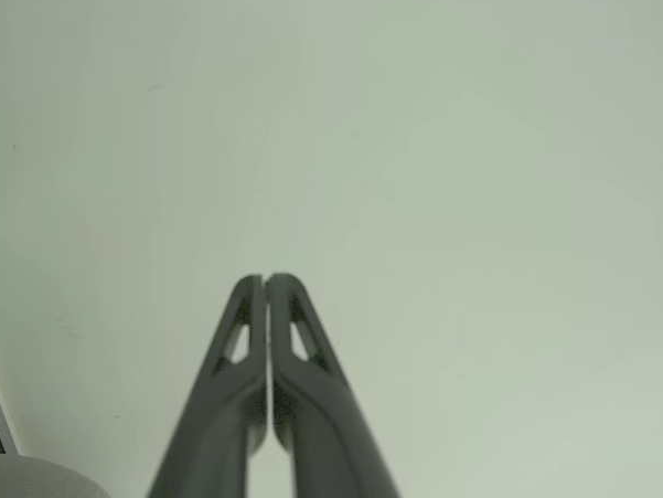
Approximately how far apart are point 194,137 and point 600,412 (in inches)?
30.33

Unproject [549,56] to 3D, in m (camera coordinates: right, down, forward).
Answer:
(0.237, -0.211, 0.623)

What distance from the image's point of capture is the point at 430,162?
0.673 m

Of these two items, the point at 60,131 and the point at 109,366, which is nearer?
the point at 60,131

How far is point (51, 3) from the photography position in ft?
1.742

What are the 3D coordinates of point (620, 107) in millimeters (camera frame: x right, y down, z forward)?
(330, -163, 662)

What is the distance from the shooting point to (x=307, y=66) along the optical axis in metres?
0.596

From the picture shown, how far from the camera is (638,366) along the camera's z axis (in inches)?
34.49

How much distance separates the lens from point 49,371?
0.789 metres

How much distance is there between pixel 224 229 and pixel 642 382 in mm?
689

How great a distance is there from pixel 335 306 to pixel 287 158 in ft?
0.762

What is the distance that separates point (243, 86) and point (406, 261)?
31.5 cm

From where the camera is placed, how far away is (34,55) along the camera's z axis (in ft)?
1.820

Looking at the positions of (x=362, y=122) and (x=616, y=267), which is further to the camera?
(x=616, y=267)

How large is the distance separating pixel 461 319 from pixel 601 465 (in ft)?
1.430

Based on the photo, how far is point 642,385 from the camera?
898mm

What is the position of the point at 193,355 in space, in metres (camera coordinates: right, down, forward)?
(-0.208, 0.160, 0.793)

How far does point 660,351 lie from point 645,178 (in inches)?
11.90

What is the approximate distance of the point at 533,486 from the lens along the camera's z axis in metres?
1.009

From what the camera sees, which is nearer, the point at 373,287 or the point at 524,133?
the point at 524,133

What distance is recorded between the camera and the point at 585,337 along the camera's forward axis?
0.839 m
